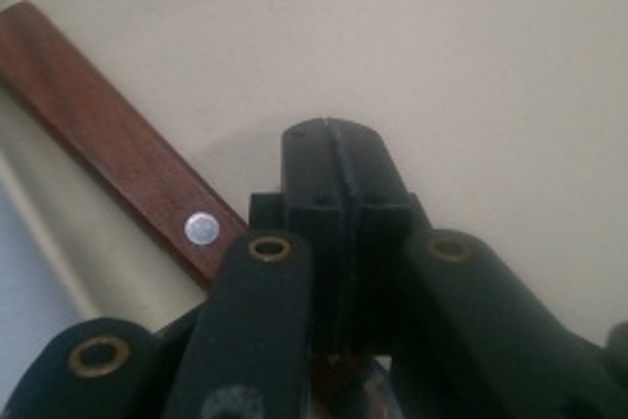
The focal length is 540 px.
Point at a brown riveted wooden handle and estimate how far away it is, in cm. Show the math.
Position in the image: (99, 126)
Endpoints: (85, 165), (137, 114)
Span in the image = √((137 − 85)² + (165 − 114)²) = 73 px
Actual span ≈ 1.4 cm
Distance from the camera = focal length × actual span ÷ span in the image = 540 × 1.4 ÷ 73 = 10.4 cm
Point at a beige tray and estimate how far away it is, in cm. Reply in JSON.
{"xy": [525, 13], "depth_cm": 13.9}
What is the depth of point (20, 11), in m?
0.109
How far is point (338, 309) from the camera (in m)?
0.082
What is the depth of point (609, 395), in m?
0.049
